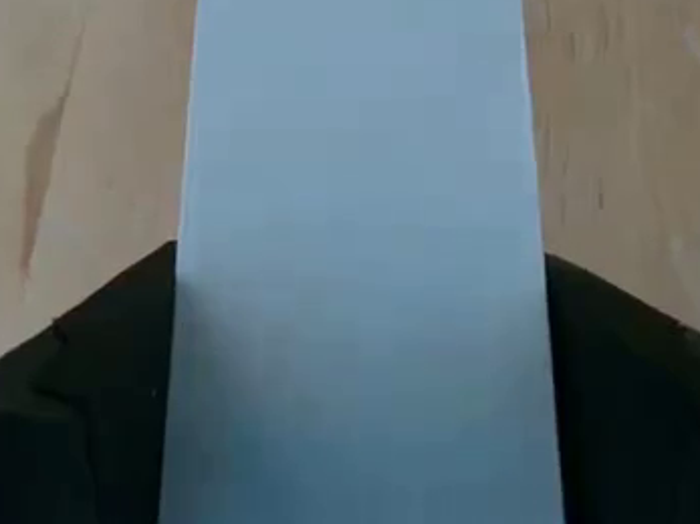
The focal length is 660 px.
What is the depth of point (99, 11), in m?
0.15
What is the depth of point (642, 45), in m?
0.14
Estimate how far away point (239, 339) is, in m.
0.08
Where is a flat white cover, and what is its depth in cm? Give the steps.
Position in the image: (356, 170)
Edge pixels: (182, 213), (537, 213)
Apparent size = 537 - 182 = 355 px
True size ≈ 4.6 cm
Depth = focal length × true size / apparent size = 660 × 4.6 / 355 = 8.6 cm
